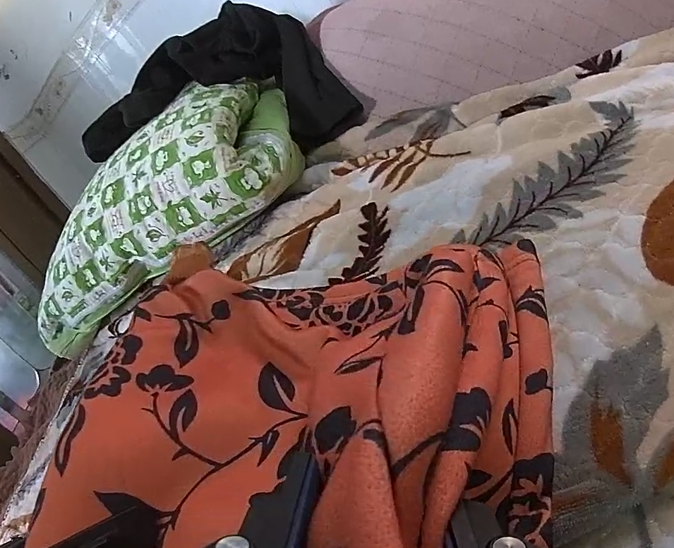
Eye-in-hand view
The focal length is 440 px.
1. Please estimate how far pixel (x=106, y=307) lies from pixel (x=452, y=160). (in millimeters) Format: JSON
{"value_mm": 499}
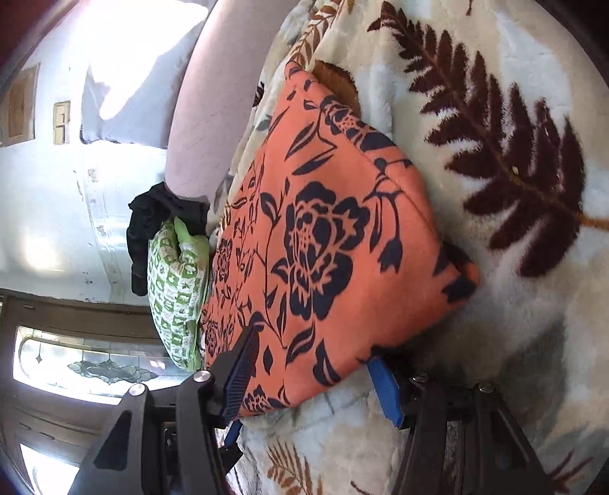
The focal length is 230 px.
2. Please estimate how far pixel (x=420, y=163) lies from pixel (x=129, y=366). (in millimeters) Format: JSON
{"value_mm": 1433}
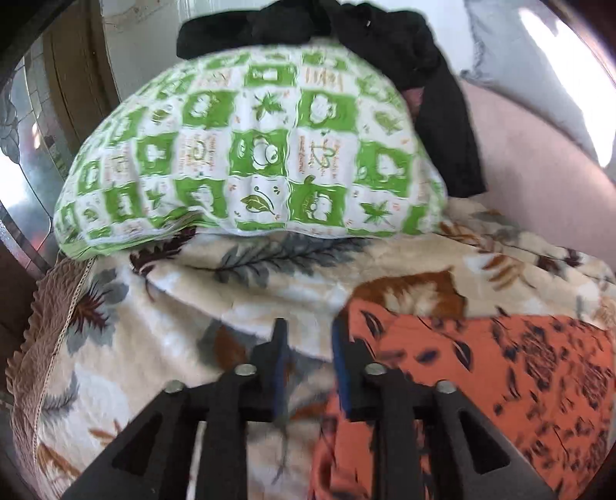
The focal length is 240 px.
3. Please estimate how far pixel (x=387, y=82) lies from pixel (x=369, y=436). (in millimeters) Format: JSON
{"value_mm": 332}
